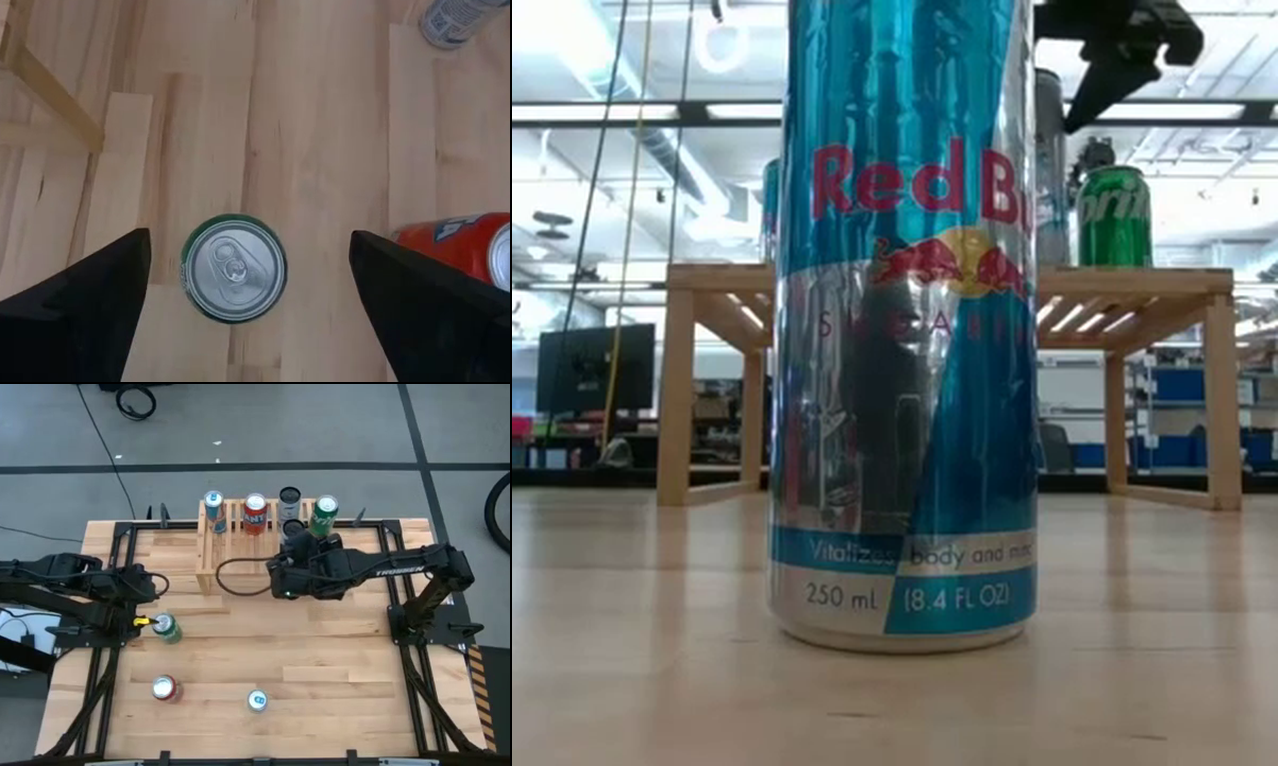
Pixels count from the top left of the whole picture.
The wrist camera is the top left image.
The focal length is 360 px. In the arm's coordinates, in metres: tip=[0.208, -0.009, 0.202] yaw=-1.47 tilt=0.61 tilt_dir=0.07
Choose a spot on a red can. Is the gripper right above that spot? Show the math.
Red can: pixel (488, 256)
Where the gripper would land: (242, 264)
Gap right in the picture ≈ 0.146 m
Gap up in the picture ≈ 0.004 m
Picture right, in the arm's axes = (cos(yaw), sin(yaw)) = (cos(-1.47), sin(-1.47)) = (0.101, -0.995)
Picture up, in the arm's axes = (-sin(yaw), cos(yaw)) = (0.995, 0.101)
Move = gap right × picture right + gap up × picture up = 0.146 × (0.101, -0.995) + 0.004 × (0.995, 0.101) = (0.019, -0.145) m
Goal = tip + move = (0.208, -0.009) + (0.019, -0.145) = (0.227, -0.154) m
Distance to move = √(0.019² + (-0.145)²) = 0.146 m
Lined up (within 0.02 m)? 0.146 ≥ 0.02, so no
